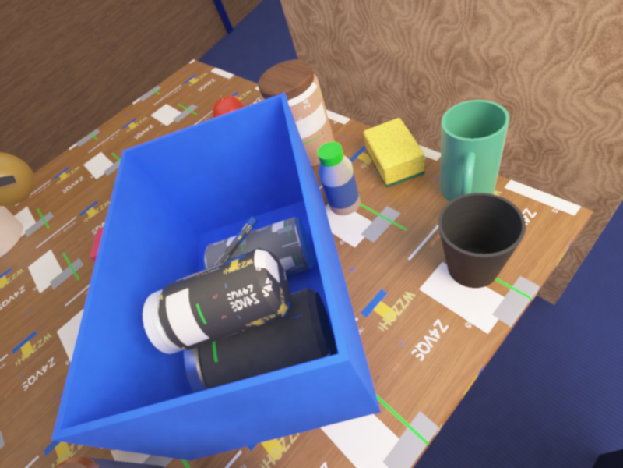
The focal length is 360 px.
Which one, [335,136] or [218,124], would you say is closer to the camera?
[218,124]

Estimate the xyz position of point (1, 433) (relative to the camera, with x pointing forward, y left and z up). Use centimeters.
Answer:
(43.9, 38.0, -24.4)

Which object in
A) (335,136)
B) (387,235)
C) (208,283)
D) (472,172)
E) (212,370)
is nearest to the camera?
(208,283)

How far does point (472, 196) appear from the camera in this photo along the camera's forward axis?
14.05 inches

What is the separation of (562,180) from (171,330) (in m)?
0.84

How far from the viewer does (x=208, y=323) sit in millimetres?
289

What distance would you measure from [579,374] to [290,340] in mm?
1055

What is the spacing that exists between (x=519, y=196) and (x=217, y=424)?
1.352ft

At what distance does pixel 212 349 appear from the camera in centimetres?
33.0

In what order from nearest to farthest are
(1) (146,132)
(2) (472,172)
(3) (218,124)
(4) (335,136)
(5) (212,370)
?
(5) (212,370), (2) (472,172), (3) (218,124), (4) (335,136), (1) (146,132)

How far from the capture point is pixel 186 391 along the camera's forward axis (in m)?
0.39

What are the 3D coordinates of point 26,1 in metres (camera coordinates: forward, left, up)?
(1.885, 1.500, 1.225)

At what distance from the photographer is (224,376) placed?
325mm

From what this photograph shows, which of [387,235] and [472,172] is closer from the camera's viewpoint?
[472,172]

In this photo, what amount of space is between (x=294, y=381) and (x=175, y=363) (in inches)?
8.33

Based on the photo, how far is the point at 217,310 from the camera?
0.934 feet

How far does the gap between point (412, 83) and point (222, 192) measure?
2.078 ft

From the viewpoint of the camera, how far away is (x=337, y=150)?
0.42 m

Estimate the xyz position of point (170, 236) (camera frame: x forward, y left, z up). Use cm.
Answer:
(45.3, 17.9, -0.3)

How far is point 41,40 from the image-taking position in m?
1.98

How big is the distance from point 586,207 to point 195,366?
0.86 m

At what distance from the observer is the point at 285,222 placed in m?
0.42

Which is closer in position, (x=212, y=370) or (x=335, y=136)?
(x=212, y=370)
